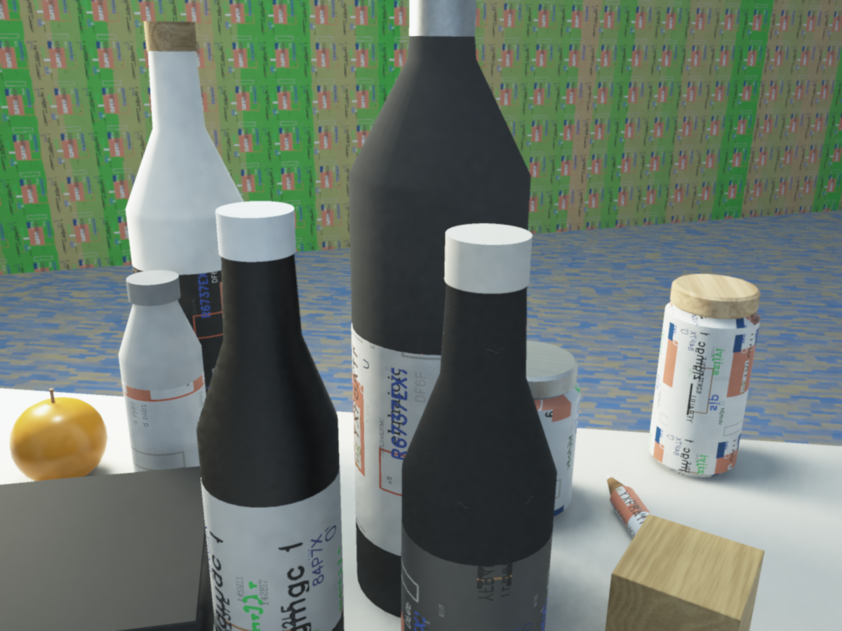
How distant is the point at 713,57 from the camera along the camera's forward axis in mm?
3913

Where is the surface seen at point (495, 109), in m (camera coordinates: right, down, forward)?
(0.034, -0.094, 0.358)

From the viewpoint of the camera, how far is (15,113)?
299.0 cm

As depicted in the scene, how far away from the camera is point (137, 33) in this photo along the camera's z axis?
303.7 cm

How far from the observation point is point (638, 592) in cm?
36.4

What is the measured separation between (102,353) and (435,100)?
2298 millimetres

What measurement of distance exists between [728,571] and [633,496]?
133 mm

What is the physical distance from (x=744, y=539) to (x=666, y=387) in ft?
0.367

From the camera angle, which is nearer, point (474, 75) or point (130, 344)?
point (474, 75)

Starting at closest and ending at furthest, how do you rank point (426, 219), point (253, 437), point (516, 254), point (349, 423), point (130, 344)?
point (516, 254) < point (253, 437) < point (426, 219) < point (130, 344) < point (349, 423)

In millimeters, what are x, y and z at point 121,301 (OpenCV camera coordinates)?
(-1094, -50, 2862)

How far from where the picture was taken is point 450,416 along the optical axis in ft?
0.919

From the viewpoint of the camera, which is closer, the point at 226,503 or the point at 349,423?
the point at 226,503

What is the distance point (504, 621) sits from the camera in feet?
0.965

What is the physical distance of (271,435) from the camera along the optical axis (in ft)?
1.016

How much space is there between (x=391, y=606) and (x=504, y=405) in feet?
0.644

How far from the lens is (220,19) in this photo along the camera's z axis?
122.76 inches
